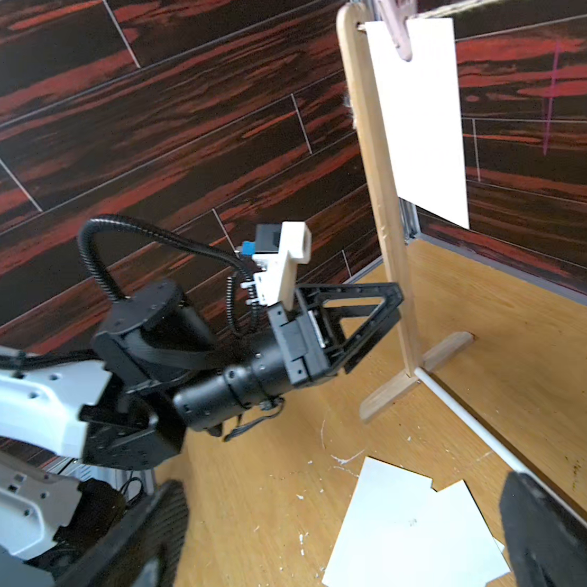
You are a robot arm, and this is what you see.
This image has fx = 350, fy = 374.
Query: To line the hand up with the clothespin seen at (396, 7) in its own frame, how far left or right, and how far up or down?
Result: It's 3.8 cm to the right and 14.4 cm up in the gripper's frame.
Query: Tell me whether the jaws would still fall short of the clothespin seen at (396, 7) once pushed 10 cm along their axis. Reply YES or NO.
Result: YES
